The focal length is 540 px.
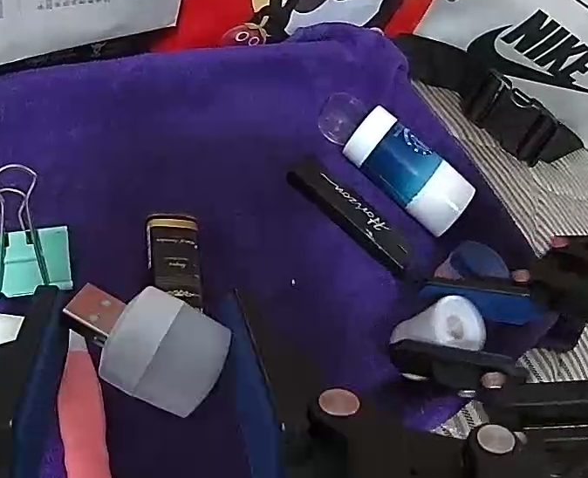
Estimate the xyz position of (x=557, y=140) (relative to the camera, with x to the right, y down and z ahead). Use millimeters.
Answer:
(230, -72, 413)

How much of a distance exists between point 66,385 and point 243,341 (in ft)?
0.330

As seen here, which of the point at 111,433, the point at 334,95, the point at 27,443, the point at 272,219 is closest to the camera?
the point at 27,443

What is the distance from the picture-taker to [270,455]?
8.1 centimetres

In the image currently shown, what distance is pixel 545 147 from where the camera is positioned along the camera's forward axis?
399 mm

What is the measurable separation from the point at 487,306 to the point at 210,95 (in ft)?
0.572

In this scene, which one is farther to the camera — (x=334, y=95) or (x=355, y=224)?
(x=334, y=95)

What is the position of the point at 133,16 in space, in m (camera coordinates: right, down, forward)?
(-0.072, -0.104, 0.225)

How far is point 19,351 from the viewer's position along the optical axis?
8.8cm

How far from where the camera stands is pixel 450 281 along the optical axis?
0.236 meters

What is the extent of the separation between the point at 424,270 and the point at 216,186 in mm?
123

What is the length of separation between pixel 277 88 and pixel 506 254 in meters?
0.164

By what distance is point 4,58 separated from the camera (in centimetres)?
18.7

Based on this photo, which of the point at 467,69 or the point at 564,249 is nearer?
the point at 564,249

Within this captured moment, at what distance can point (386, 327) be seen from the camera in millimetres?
260

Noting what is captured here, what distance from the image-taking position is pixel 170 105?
0.852 feet

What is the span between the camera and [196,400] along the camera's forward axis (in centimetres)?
11.6

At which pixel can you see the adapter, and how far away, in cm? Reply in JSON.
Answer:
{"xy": [167, 350], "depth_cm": 10.5}
